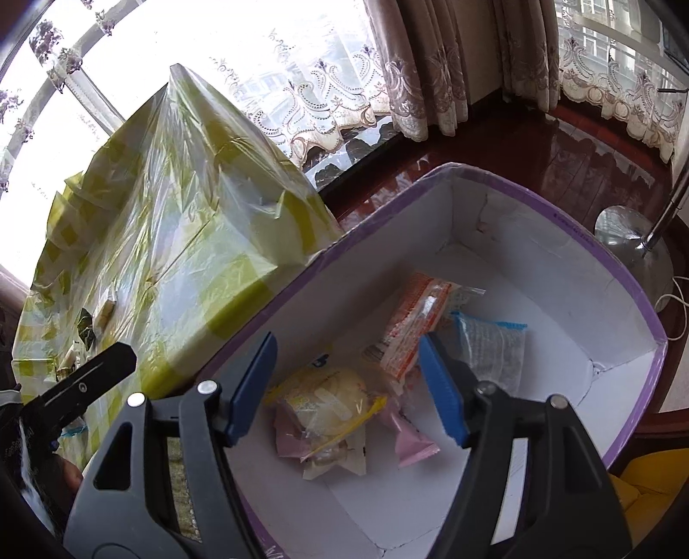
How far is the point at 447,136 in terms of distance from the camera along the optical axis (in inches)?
43.14

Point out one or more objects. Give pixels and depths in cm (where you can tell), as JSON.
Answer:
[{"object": "pink packet", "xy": [409, 443], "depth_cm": 18.5}, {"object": "blue-edged clear packet", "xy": [491, 348]}, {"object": "orange packet", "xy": [413, 327], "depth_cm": 21.2}]

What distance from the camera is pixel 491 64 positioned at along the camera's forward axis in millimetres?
874

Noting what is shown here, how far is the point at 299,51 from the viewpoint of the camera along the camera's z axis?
67.0 centimetres

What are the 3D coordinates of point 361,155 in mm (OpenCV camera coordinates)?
(56, -489, 1072)

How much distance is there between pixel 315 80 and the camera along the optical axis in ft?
2.627

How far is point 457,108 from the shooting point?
2.870 ft

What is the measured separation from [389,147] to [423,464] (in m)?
1.146

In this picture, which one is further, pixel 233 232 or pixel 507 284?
pixel 507 284

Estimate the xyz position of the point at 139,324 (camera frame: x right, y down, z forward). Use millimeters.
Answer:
(-228, 62, 219)

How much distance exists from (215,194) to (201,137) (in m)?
0.062

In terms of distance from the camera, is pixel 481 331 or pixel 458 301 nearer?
pixel 481 331

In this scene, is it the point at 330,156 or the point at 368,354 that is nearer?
the point at 368,354

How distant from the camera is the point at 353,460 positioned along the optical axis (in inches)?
7.80

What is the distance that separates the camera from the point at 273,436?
0.735 ft

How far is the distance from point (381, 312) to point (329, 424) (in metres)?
0.136

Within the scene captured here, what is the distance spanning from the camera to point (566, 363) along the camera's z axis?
0.601 feet

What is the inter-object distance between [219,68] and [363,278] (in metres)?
0.813
